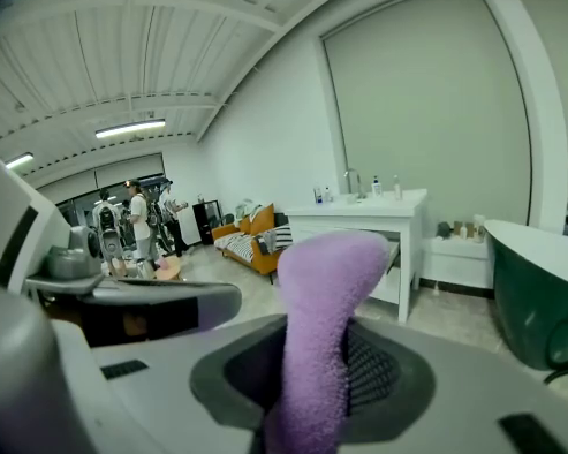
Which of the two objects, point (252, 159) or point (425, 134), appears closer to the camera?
point (425, 134)

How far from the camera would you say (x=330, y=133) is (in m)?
1.419

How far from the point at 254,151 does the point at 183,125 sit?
2541mm

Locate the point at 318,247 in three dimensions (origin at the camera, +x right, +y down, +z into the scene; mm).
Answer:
(22, 13, 111)

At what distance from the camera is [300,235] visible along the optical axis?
1.429m

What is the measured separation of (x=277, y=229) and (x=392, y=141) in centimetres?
137.2

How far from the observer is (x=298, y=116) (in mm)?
1631

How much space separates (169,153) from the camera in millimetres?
3932

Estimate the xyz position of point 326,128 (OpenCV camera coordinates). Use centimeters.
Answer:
(36.3, -90.8, 143.0)

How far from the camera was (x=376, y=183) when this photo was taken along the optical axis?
1141mm

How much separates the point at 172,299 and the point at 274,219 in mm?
2293

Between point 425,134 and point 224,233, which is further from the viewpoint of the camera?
point 224,233

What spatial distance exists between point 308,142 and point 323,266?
1.787m

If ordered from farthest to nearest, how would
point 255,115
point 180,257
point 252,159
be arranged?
point 180,257 → point 252,159 → point 255,115

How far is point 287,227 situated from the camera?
187.0 cm

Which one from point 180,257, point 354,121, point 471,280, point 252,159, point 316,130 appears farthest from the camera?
point 180,257

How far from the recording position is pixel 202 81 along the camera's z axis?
2171 millimetres

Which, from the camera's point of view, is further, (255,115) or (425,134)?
(255,115)

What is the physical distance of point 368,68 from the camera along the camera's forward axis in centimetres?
107.9

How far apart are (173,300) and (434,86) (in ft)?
5.524

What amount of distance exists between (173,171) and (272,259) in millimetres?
3873

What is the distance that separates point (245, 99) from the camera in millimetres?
2278

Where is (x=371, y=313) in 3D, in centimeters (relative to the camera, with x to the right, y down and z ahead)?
(60.8, 63.6, 106.7)
